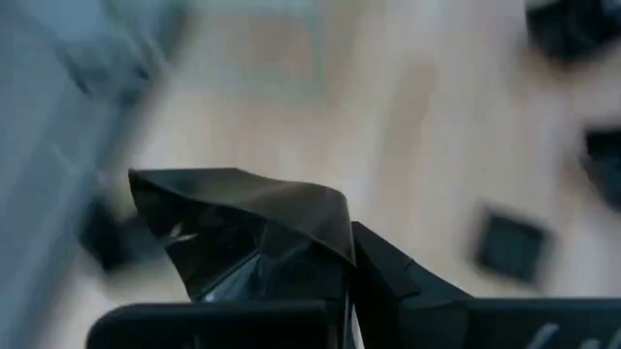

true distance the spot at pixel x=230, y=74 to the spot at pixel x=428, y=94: 243 millimetres
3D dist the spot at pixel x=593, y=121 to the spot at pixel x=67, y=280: 598 millimetres
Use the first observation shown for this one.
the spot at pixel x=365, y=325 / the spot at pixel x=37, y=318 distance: 426 millimetres
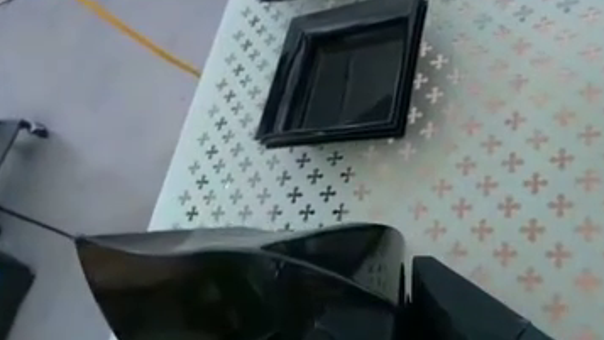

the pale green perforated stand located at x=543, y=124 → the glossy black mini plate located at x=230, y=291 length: 122 millimetres
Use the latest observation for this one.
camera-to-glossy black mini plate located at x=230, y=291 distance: 98 millimetres
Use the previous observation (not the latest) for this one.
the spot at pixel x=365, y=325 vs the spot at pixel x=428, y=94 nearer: the spot at pixel x=365, y=325
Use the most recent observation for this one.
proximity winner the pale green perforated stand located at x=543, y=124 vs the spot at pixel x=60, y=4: the pale green perforated stand located at x=543, y=124
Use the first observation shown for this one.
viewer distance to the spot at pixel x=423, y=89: 356 millimetres
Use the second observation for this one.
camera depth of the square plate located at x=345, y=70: 219 millimetres
